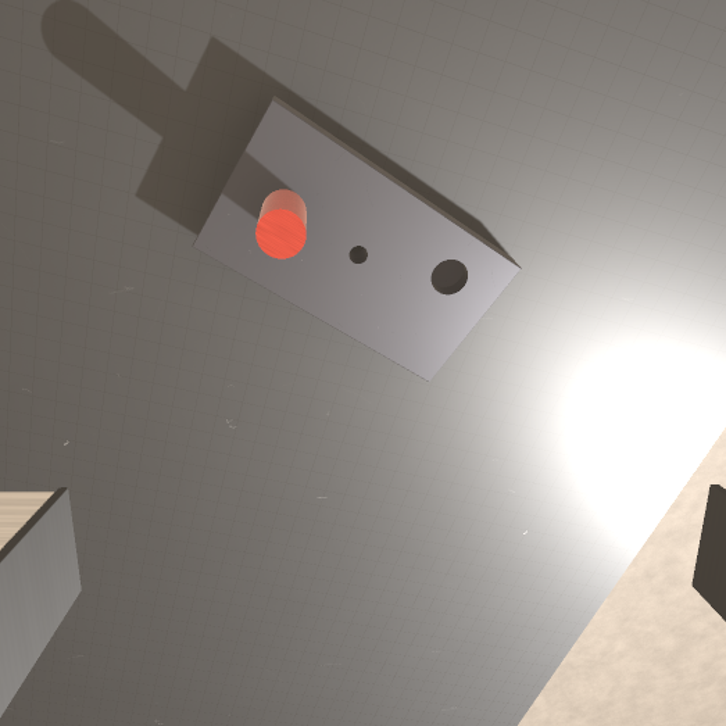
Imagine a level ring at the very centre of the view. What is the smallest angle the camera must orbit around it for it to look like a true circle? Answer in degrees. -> 28
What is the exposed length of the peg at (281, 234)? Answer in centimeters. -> 4.3
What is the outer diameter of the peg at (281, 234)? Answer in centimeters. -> 2.5
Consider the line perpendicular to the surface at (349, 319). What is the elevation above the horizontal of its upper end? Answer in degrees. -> 90
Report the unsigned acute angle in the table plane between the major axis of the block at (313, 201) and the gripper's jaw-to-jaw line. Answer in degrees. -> 33
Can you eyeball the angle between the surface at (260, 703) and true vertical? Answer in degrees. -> 90
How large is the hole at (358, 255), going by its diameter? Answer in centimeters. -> 1.1
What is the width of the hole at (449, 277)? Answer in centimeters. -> 2.2
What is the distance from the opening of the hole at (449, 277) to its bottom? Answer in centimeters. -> 1.2
